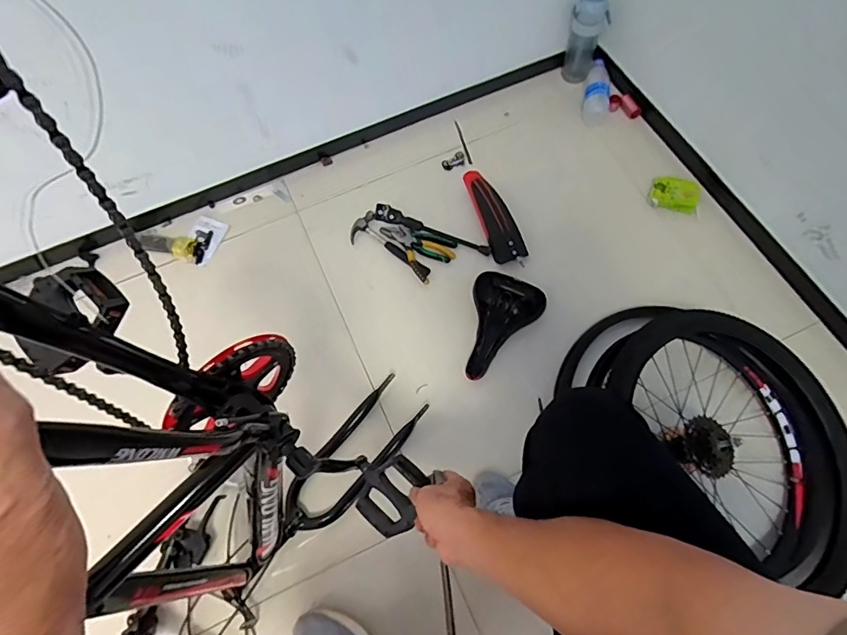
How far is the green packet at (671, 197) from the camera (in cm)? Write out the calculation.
Opposite edges: (649, 188), (700, 200)
Actual size ≈ 12.5 cm
Apparent size = sqrt((700 - 649)^2 + (200 - 188)^2) = 52 px
Focal length ≈ 480 px
Distance = focal length * actual size / apparent size = 480 * 12.5 / 52 = 115.4 cm
